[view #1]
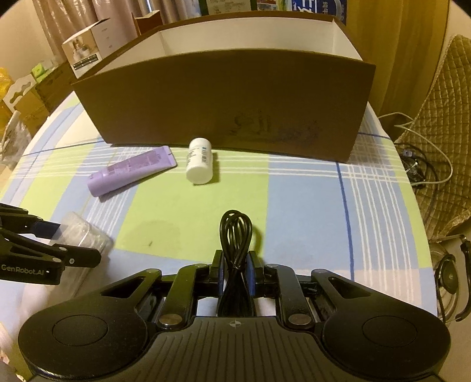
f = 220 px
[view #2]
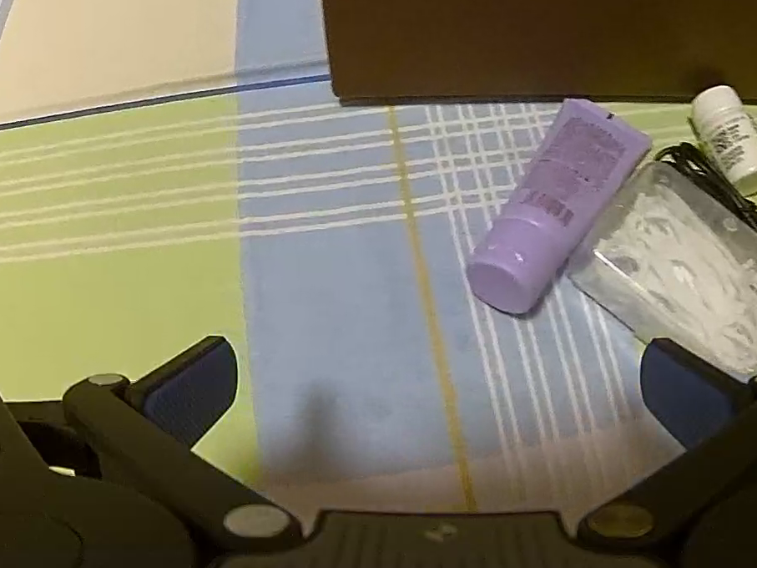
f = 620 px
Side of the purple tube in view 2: right.
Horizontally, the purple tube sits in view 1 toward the left.
